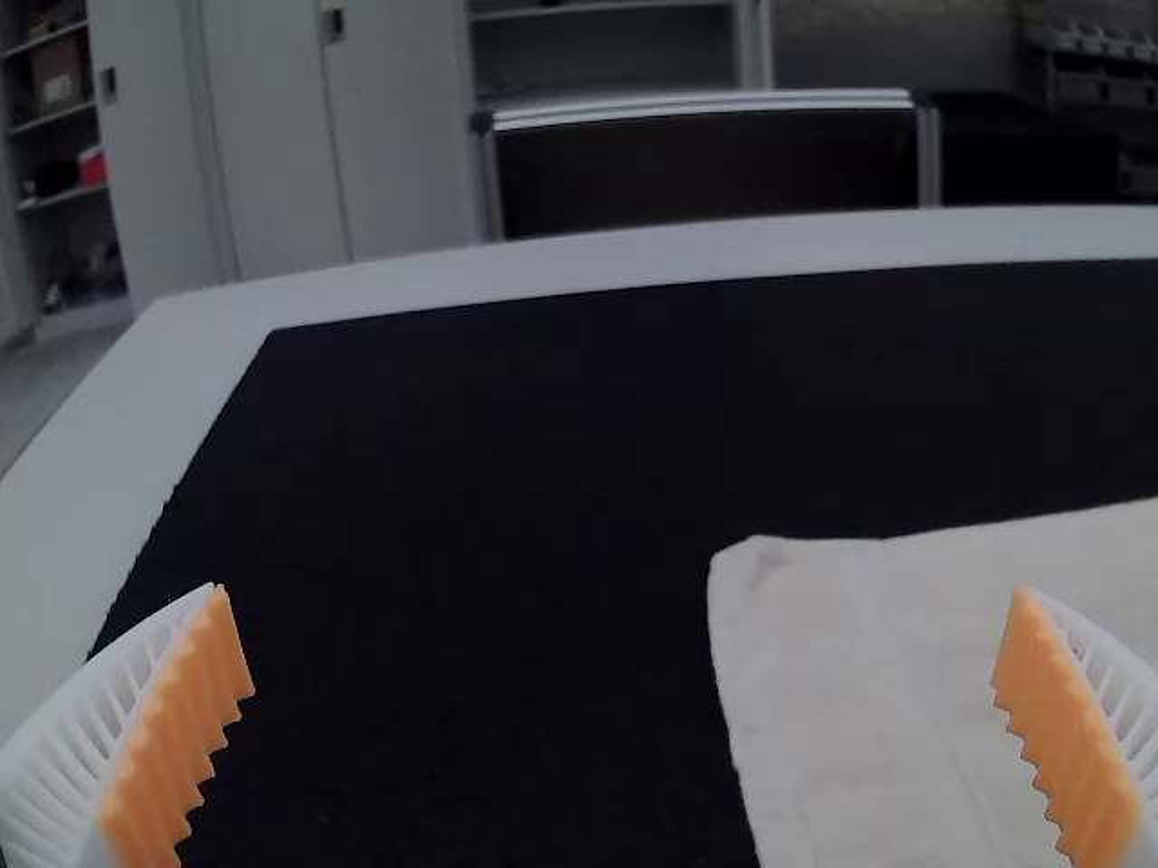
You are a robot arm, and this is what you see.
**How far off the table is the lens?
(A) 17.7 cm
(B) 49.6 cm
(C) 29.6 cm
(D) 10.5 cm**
(C) 29.6 cm

